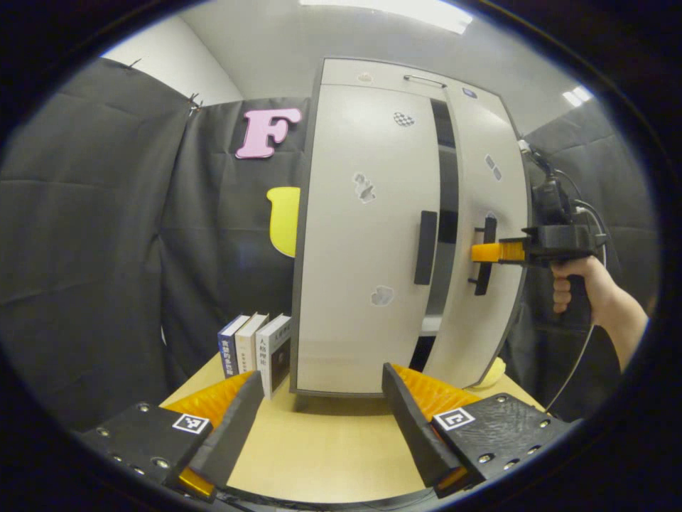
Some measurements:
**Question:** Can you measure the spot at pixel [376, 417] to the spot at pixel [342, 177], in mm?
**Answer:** About 700 mm.

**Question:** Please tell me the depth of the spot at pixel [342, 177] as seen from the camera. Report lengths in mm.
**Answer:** The spot at pixel [342, 177] sits about 410 mm away.

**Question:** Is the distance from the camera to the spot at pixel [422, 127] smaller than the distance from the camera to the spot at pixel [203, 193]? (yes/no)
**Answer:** Yes.

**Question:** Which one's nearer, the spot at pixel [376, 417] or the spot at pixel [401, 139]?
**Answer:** the spot at pixel [401, 139]

